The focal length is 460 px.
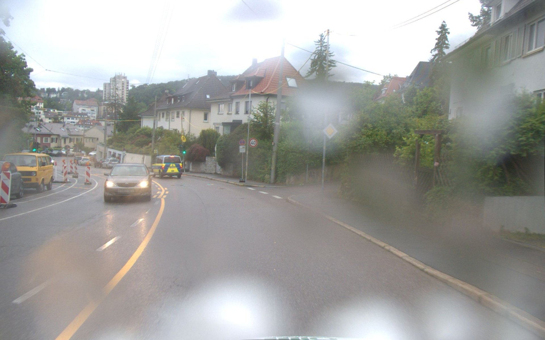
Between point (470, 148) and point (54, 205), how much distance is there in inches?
538

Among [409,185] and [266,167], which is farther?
[266,167]

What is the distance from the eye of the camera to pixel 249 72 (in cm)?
5887

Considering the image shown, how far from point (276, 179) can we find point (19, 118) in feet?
80.0

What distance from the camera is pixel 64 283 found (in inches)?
233

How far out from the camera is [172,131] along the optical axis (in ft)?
211

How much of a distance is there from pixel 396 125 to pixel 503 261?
1431 cm

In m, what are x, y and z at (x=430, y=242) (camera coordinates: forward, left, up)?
(8.95, -3.00, -1.40)

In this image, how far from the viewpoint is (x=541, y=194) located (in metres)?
10.2

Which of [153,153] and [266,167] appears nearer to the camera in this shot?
[266,167]

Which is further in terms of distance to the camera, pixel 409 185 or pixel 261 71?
pixel 261 71

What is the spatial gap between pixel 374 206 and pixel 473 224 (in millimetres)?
5437

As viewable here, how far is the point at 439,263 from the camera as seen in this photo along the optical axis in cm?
698

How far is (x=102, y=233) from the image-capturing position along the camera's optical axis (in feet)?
33.2

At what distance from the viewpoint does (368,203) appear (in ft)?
55.2

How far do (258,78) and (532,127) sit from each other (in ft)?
145

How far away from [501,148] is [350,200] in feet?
28.4

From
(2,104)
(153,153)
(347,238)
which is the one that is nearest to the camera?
(347,238)

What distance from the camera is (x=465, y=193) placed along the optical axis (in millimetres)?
11103

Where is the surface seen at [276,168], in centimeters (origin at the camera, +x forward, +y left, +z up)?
(3147, 5, -6)

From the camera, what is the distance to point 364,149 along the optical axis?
20.0m

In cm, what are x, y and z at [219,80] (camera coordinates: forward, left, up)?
(7402, 933, 1345)

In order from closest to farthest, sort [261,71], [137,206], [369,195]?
[137,206] → [369,195] → [261,71]
